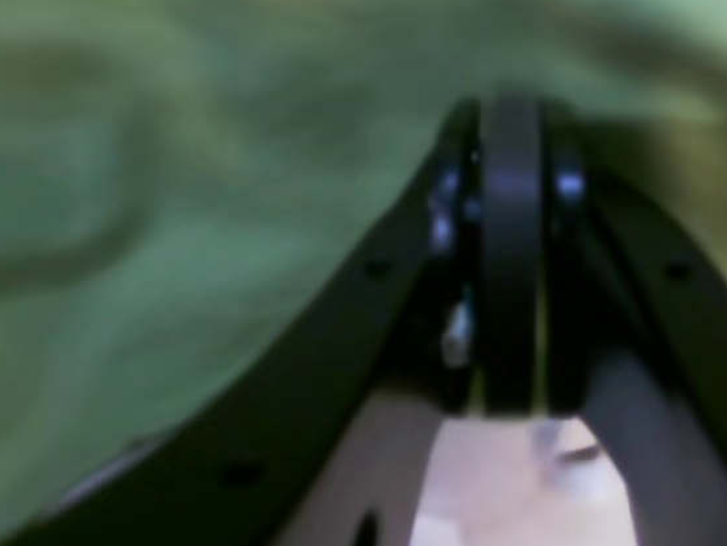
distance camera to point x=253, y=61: 14 cm
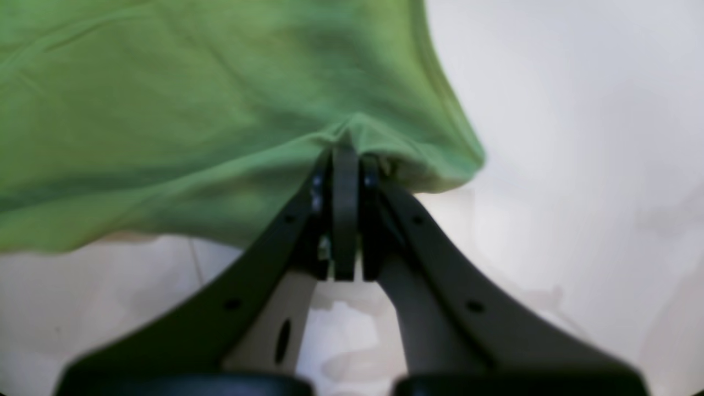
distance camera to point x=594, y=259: 18 cm
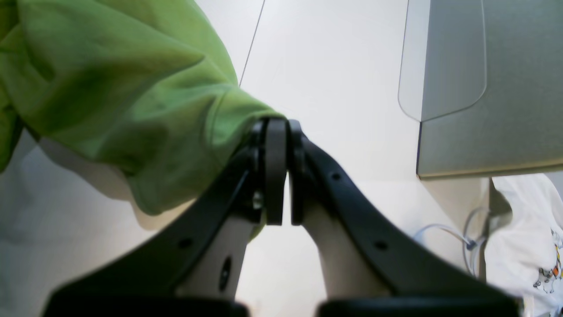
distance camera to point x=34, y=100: 17 cm
